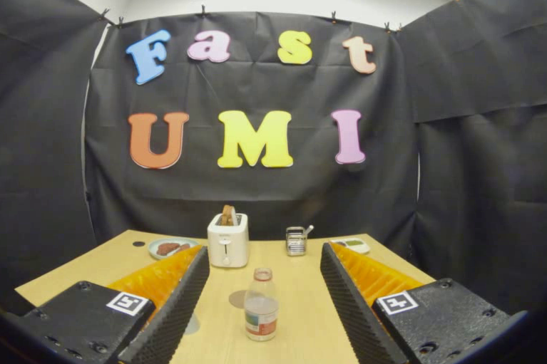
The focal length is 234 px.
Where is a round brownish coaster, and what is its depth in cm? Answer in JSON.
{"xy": [238, 298], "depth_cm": 50.2}
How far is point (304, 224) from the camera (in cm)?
103.3
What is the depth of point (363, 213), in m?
1.055
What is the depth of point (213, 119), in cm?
108.0
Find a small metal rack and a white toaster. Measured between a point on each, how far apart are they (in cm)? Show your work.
Small metal rack: at (296, 240), depth ≈ 78.3 cm
White toaster: at (228, 238), depth ≈ 67.0 cm
Difference across the image ≈ 23.2 cm
Depth difference = 78.3 - 67.0 = 11.3 cm
Distance = sqrt(difference across the image^2 + depth difference^2) = sqrt(23.2^2 + 11.3^2) = 25.8 cm
